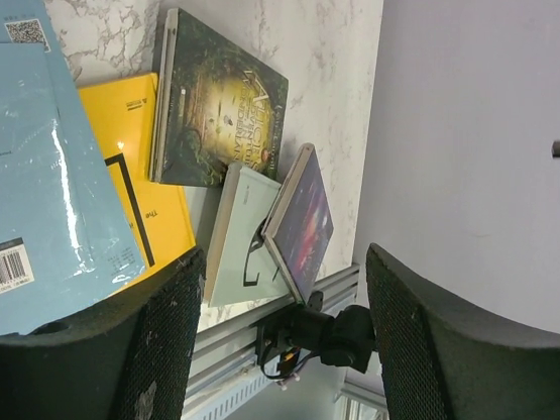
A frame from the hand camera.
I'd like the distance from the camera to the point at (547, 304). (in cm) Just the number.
72.3

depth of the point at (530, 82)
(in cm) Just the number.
71.3

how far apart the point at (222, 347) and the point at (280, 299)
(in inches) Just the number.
5.4

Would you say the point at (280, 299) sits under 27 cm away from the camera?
No.

